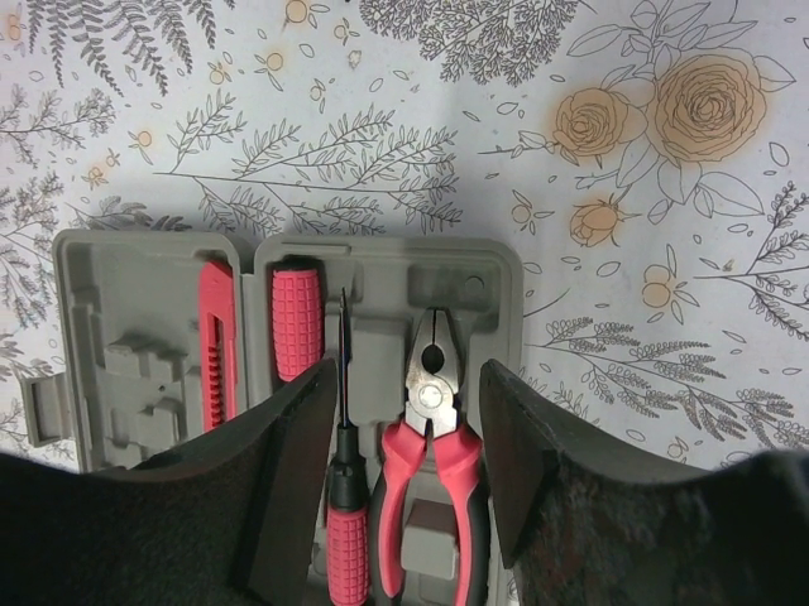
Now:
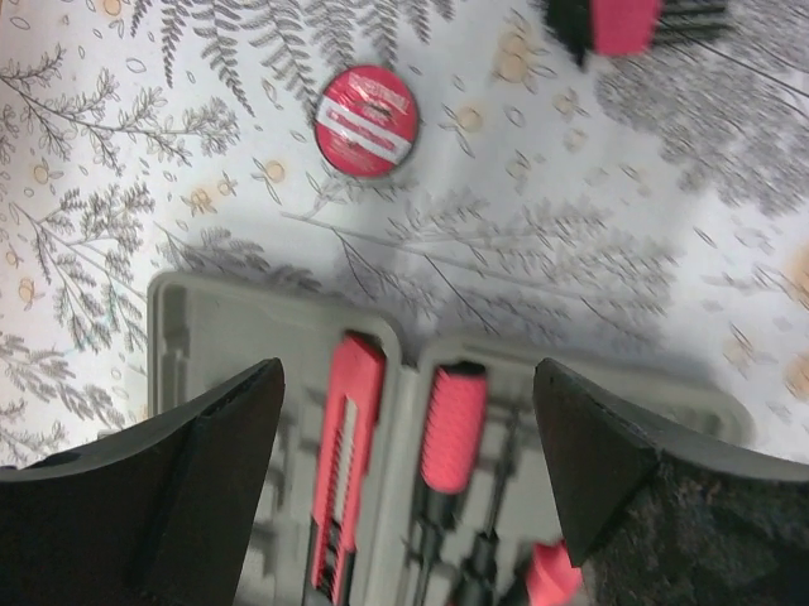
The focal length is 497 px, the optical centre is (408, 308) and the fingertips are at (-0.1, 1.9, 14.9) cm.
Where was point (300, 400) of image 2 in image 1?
[187, 333]
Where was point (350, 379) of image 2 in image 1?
[212, 298]
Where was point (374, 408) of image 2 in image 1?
[233, 320]
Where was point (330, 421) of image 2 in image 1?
[203, 340]
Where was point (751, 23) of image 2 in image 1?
out of view
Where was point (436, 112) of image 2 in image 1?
[251, 62]
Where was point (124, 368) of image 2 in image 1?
[58, 336]
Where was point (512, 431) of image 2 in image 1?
[346, 320]
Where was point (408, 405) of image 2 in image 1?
[254, 309]
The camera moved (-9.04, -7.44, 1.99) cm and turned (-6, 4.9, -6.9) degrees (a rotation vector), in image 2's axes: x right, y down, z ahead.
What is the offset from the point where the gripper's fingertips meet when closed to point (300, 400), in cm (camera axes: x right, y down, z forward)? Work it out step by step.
Same point in image 1: (187, 333)
Lens distortion: small
With the camera's turn undone = (187, 333) rotated by (6, -4.9, 6.9) degrees = (135, 250)
Disparity in x = 135 - 300 = -165 px
Pixels from centre = 135 - 408 = -273 px
Depth = (focal length × move right - pixels from centre × move ahead) / disparity = (497 × (-9.04) - (-273) × 1.99) / (-165) = (-4492.88 - (-543.27)) / (-165) = -3949.61 / (-165) = 23.9 cm
Right of the camera = (x - centre x) × depth / focal length = (300 - 408) × 23.9 / 497 = -5.2 cm
Down from the camera = (y - centre y) × depth / focal length = (400 - 308) × 23.9 / 497 = 4.4 cm
Offset = (right, down, depth) - fingertips = (-5.2, 4.4, 23.9) - (-0.1, 1.9, 14.9) = (-5.1, 2.5, 9.0) cm
If I closed now, would that point be between the fingertips? no
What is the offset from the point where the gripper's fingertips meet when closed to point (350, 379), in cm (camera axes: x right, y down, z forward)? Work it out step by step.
Same point in image 1: (212, 298)
Lens distortion: small
With the camera's turn undone = (212, 298) rotated by (6, -4.9, 6.9) degrees = (165, 217)
Disparity in x = 165 - 350 = -185 px
Pixels from centre = 165 - 408 = -243 px
Depth = (focal length × move right - pixels from centre × move ahead) / disparity = (497 × (-9.04) - (-243) × 1.99) / (-185) = (-4492.88 - (-483.57)) / (-185) = -4009.31 / (-185) = 21.7 cm
Right of the camera = (x - centre x) × depth / focal length = (350 - 408) × 21.7 / 497 = -2.5 cm
Down from the camera = (y - centre y) × depth / focal length = (379 - 308) × 21.7 / 497 = 3.1 cm
Offset = (right, down, depth) - fingertips = (-2.5, 3.1, 21.7) - (-0.1, 1.9, 14.9) = (-2.4, 1.2, 6.8) cm
If I closed now, would that point be between the fingertips? no
